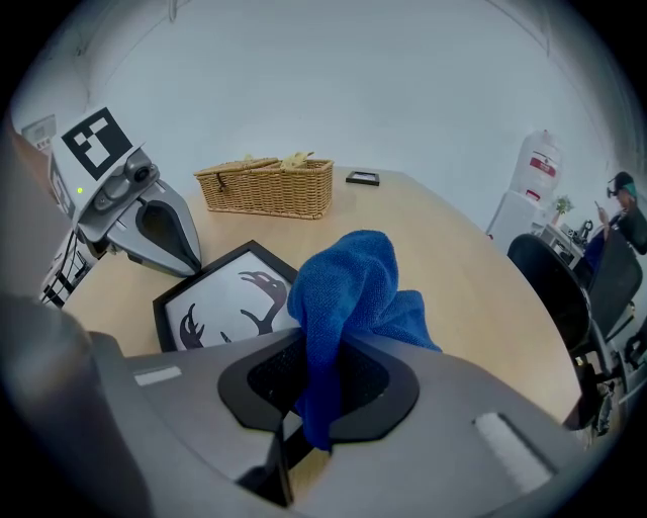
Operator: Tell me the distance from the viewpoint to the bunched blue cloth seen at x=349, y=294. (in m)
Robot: The distance between the lens and the bunched blue cloth seen at x=349, y=294 is 0.095 meters.
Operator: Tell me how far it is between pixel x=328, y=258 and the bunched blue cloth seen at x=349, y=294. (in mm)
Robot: Between pixel x=328, y=258 and the bunched blue cloth seen at x=349, y=294, the distance is 29 millimeters.
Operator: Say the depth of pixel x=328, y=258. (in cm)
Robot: Pixel x=328, y=258 appears at a camera distance of 10.5 centimeters.
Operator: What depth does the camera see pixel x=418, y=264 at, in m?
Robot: Pixel x=418, y=264 is at a depth of 0.180 meters.
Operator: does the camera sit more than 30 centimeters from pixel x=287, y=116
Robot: yes
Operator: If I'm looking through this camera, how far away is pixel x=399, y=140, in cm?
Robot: Pixel x=399, y=140 appears at a camera distance of 63.1 centimeters.
